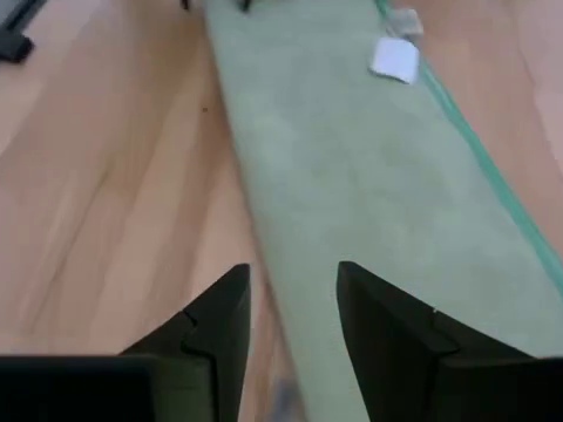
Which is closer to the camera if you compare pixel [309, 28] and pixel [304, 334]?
Pixel [304, 334]
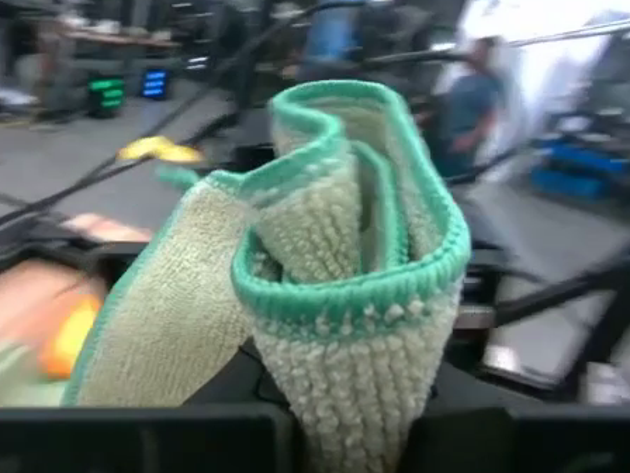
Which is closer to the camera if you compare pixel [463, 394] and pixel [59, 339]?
Pixel [463, 394]
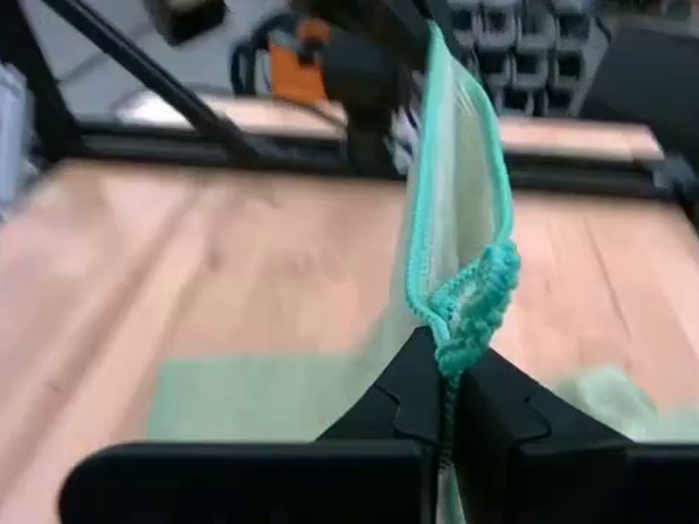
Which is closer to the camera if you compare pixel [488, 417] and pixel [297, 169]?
Pixel [488, 417]
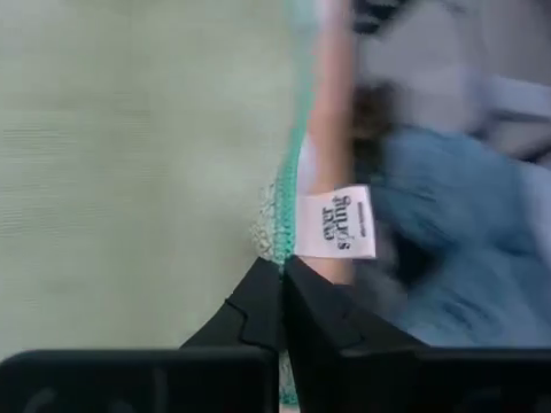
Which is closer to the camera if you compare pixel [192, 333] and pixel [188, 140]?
Pixel [192, 333]
